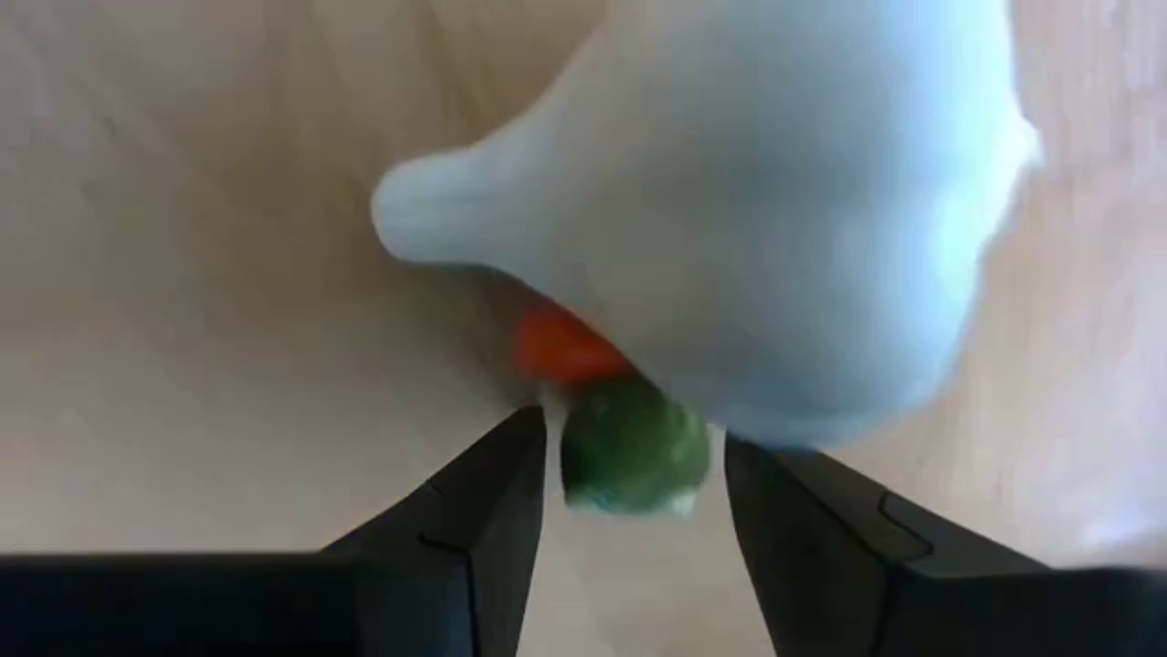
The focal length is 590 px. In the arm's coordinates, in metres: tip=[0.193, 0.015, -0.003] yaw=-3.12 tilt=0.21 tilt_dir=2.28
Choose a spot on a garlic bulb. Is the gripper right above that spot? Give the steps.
Garlic bulb: at (743, 190)
Going straight down, the gripper lands at: (645, 430)
Gap right in the image ~ -0.002 m
Gap up in the image ~ 0.055 m
Image right, in the arm's axes = (cos(yaw), sin(yaw)) = (cos(-3.12), sin(-3.12)) = (-1.000, -0.022)
Image up, in the arm's axes = (-sin(yaw), cos(yaw)) = (0.022, -1.000)
Move = gap right * image right + gap up * image up = -0.002 * (-1.000, -0.022) + 0.055 * (0.022, -1.000) = (0.003, -0.055) m
New position = tip + move = (0.193, 0.015) + (0.003, -0.055) = (0.196, -0.040) m
Distance to move = sqrt(0.003**2 + (-0.055)**2) = 0.055 m
Lined up (within 0.02 m)? 0.055 >= 0.02, so no
